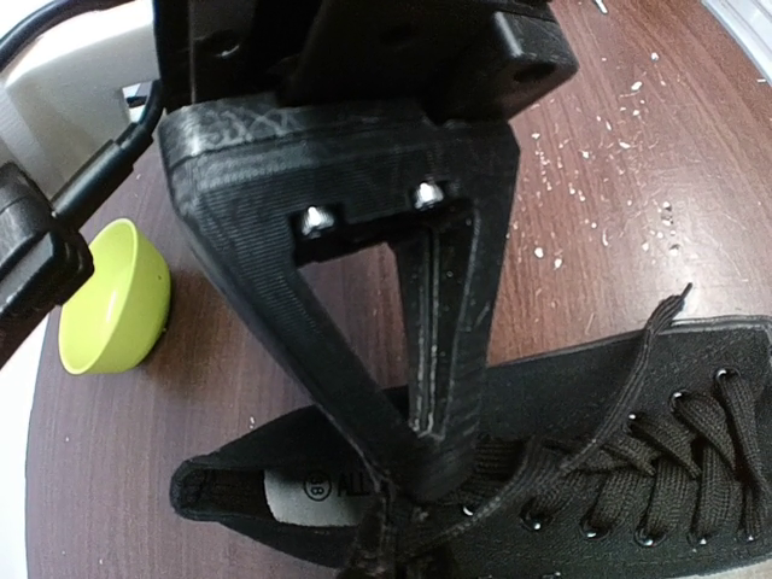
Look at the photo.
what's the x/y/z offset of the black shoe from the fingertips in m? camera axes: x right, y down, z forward (0.069, -0.002, -0.014)
